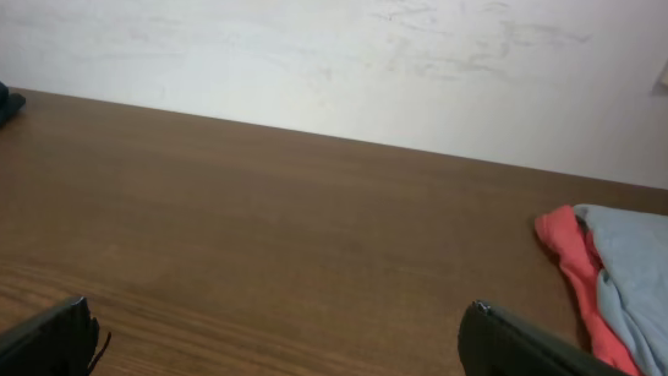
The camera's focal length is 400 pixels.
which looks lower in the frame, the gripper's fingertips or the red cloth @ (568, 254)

The gripper's fingertips are lower in the frame.

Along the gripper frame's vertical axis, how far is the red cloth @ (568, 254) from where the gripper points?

Go 15 cm down.

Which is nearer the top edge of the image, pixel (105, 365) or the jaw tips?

The jaw tips are closer to the top edge than pixel (105, 365).

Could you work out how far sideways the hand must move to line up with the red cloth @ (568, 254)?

Roughly 27 cm right.

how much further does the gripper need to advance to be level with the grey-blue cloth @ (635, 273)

20 cm more.

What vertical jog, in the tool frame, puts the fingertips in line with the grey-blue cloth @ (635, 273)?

Go 15 cm down.

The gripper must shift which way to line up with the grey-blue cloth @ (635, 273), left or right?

I'd say right.

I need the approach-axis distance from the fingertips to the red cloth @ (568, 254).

Roughly 24 cm ahead of the tips.

